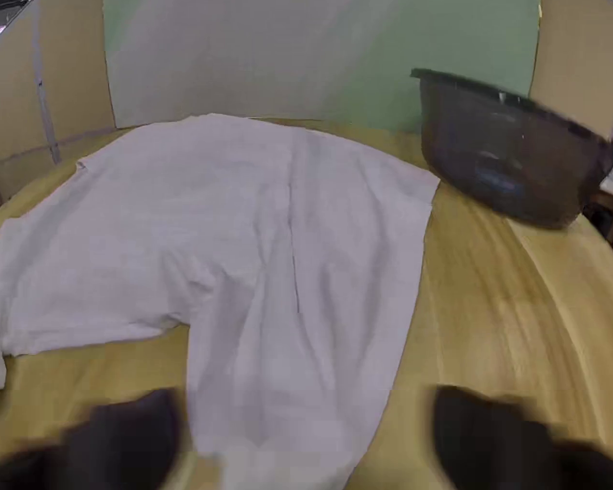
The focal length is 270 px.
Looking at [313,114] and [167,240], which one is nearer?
[167,240]

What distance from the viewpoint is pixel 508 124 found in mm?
233

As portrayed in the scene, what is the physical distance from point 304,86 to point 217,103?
8.88 inches

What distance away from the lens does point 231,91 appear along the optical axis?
1.956 feet

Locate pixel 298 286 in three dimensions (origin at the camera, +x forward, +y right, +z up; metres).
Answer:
(0.185, -0.006, -0.028)

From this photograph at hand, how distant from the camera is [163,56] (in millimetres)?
542

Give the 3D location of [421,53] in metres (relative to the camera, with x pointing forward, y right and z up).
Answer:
(0.482, 0.254, 0.432)

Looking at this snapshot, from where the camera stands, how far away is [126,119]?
2.140ft

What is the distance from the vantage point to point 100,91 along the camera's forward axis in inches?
23.43

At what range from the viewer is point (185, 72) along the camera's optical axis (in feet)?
1.873

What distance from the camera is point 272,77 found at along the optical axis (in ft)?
1.868

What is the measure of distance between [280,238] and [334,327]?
8.9cm

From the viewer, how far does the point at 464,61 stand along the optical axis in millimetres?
467

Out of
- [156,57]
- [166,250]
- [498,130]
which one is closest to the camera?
[166,250]

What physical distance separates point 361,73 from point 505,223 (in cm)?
45.5

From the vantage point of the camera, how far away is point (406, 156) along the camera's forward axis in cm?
43.6

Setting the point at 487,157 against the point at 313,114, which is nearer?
the point at 487,157

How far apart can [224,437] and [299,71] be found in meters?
0.666

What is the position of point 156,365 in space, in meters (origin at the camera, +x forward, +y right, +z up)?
(0.140, -0.092, -0.072)

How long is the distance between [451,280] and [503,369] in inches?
3.56

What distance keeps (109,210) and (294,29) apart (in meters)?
0.543

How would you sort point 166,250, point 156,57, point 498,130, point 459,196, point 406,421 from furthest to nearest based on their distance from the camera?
point 156,57, point 459,196, point 498,130, point 166,250, point 406,421

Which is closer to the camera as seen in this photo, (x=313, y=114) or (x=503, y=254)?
(x=503, y=254)
